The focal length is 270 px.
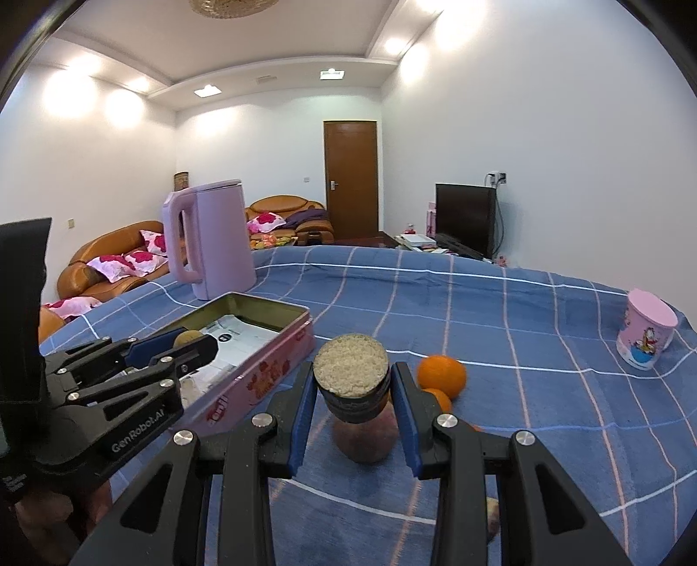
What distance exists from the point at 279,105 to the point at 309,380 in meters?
4.77

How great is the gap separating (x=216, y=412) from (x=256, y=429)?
0.481ft

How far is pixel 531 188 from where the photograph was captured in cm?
114.8

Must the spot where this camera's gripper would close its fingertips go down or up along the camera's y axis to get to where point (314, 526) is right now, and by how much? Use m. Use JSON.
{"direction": "down", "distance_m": 0.106}

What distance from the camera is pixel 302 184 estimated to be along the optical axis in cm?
400.9

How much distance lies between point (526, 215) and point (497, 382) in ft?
4.70

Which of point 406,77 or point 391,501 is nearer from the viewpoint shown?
point 391,501

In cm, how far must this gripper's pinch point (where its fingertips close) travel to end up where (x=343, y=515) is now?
10.2

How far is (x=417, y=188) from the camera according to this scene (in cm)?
283.4

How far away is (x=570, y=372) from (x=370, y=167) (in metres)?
4.47

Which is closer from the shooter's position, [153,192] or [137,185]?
[137,185]

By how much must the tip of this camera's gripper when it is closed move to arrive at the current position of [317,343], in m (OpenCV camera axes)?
(-0.042, 0.017, 0.193)

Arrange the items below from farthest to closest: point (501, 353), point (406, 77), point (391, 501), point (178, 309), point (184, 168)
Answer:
point (184, 168) > point (406, 77) > point (178, 309) > point (501, 353) > point (391, 501)

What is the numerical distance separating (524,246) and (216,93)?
4.70 meters

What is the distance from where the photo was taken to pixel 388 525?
0.12 m

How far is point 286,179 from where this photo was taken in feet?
12.88

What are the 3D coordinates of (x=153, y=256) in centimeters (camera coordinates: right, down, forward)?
(-197.3, -43.1, 210.7)

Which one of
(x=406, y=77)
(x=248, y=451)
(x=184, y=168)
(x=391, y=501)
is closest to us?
(x=248, y=451)

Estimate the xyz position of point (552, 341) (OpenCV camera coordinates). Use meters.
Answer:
(0.276, 0.058, 0.288)

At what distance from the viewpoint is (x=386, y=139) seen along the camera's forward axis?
3.68 m

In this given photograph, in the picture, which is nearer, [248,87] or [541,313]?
[541,313]

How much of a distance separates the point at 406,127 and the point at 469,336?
3.34m

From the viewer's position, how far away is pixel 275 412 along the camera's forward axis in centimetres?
8.2

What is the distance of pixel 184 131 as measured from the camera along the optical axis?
3266mm

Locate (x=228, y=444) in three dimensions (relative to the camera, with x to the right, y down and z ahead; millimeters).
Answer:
(-35, 41, 62)

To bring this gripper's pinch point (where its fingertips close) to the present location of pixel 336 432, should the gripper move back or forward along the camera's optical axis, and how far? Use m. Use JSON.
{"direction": "forward", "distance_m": 0.036}

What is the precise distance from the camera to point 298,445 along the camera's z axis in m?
0.07
